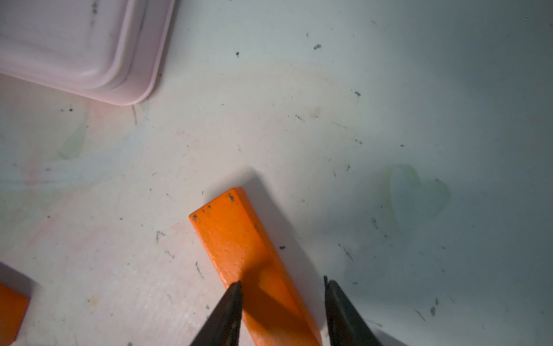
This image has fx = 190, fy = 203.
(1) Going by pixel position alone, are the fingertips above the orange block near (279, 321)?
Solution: Yes.
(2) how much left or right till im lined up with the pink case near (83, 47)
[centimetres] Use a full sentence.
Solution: Taken left-right from the claw, the pink case is located 9.2 cm left.
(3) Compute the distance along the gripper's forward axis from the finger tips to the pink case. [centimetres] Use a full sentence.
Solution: Along where the gripper points, the separation between its tips and the pink case is 4.4 cm.
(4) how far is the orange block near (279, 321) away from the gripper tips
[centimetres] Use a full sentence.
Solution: The orange block near (279, 321) sits 1.3 cm from the gripper's fingertips.
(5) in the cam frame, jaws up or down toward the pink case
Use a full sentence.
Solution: In the wrist camera frame, the gripper points at the pink case by going up.
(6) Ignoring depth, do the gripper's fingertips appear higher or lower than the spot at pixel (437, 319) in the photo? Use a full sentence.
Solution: The gripper's fingertips are higher in the photo.
